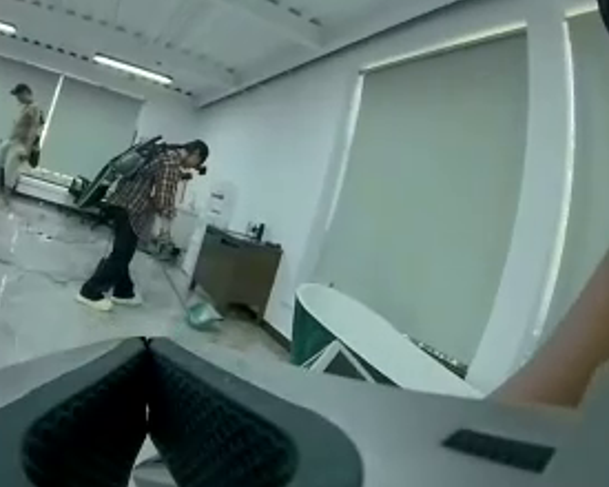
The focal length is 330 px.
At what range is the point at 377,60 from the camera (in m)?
2.849

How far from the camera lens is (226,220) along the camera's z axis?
13.730 ft

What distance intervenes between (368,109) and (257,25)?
1.447 meters

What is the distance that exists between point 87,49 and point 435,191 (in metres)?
4.349

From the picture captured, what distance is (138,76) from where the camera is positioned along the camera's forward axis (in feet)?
13.231

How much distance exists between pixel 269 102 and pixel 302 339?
3.026 meters

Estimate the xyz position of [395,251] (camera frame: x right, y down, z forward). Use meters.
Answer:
(0.663, 0.062, 2.674)

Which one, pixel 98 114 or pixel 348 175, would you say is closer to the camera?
pixel 348 175

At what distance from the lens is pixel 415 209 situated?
259.7 cm

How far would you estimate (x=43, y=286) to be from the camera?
1985 millimetres

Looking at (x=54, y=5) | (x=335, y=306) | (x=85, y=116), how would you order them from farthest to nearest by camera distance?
(x=85, y=116)
(x=54, y=5)
(x=335, y=306)

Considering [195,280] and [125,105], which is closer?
[195,280]

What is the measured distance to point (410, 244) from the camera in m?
2.587

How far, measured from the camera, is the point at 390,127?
2820mm

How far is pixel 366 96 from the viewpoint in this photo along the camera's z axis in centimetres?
303.2

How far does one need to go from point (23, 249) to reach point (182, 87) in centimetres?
339.1

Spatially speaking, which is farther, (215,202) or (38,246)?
(215,202)

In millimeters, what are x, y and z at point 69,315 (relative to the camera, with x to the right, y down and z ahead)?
(-1456, 547, 1835)

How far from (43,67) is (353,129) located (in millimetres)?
4281

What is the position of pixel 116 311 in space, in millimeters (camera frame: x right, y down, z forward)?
(-1346, 567, 2266)

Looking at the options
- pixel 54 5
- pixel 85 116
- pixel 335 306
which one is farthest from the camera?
pixel 85 116

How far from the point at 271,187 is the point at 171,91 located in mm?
2495

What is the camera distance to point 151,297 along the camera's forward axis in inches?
112.50
